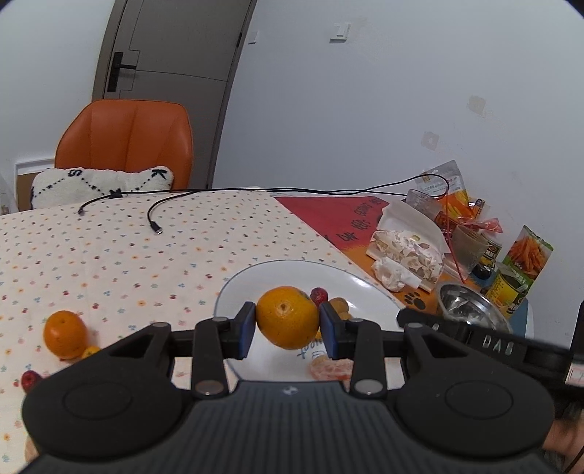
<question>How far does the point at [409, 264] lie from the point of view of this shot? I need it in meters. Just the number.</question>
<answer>0.429</answer>
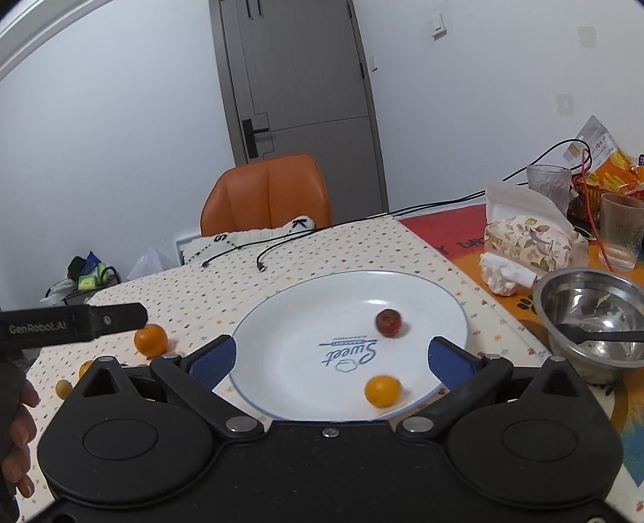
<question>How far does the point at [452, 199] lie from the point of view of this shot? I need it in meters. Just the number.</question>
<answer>1.182</answer>
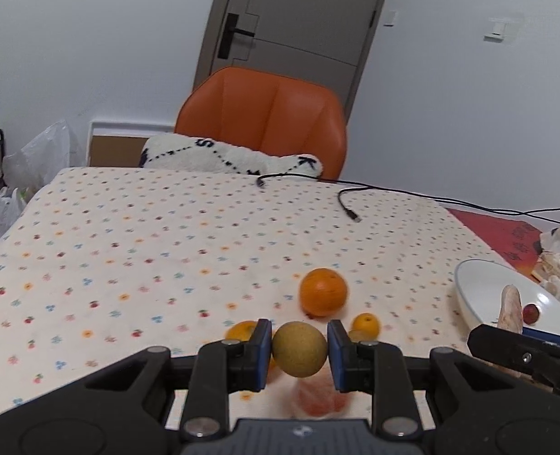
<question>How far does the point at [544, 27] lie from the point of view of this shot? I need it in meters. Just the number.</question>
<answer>0.734</answer>
